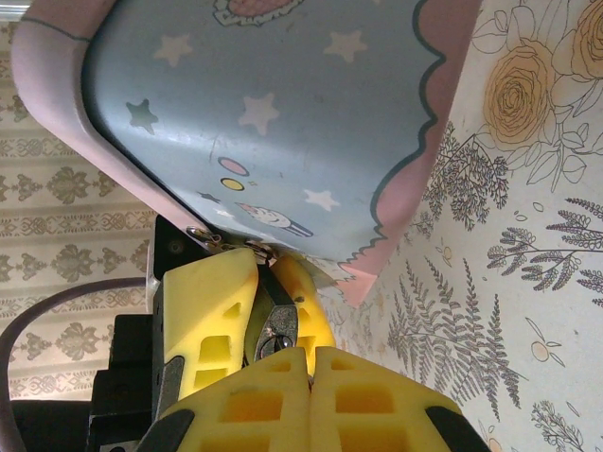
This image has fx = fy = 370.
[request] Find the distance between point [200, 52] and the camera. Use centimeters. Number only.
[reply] 6.2
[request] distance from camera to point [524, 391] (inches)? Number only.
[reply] 6.1
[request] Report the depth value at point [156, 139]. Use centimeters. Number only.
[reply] 7.0
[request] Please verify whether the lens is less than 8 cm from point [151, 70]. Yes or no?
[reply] Yes.
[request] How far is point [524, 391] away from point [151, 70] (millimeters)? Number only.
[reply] 181
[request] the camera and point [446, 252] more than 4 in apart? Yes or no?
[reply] Yes.
